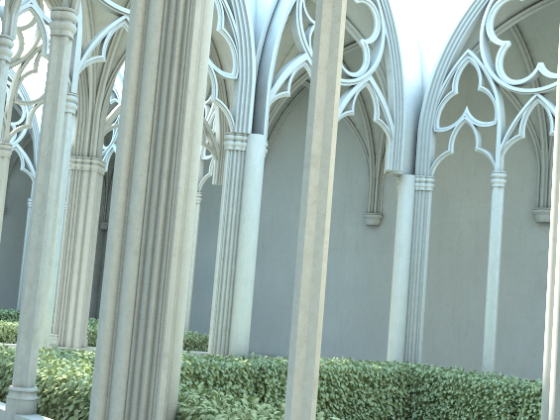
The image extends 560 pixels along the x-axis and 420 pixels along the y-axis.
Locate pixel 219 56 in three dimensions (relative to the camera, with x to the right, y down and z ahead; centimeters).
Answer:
(-126, -319, 1827)

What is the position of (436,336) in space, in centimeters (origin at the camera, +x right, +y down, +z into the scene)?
(346, 280, 1976)

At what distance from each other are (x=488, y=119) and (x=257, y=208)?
8.76 m

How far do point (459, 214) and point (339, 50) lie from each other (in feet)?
50.0

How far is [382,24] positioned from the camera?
14727mm

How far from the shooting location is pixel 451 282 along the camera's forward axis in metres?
19.7

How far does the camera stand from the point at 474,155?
19663 millimetres

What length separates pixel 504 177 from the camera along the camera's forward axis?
46.3 ft

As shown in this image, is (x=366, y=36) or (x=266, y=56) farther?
(x=366, y=36)

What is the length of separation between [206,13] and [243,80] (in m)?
6.26

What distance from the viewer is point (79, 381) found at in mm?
7184

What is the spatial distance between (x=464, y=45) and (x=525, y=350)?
663 centimetres

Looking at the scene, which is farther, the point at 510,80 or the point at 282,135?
the point at 282,135

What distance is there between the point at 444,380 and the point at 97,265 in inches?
776

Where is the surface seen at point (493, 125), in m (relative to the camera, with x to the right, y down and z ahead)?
(3.41, -1.36, 14.36)

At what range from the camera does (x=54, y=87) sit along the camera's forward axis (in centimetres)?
748

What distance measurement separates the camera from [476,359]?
62.1 feet

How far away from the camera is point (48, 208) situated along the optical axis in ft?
24.2

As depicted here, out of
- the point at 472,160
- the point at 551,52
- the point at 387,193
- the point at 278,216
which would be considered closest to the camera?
the point at 551,52

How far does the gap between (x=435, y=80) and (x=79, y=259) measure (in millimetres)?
7053

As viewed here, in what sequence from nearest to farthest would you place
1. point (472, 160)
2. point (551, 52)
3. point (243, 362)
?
point (243, 362) < point (551, 52) < point (472, 160)

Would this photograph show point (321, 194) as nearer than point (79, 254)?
Yes

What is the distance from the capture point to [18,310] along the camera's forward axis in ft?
75.7
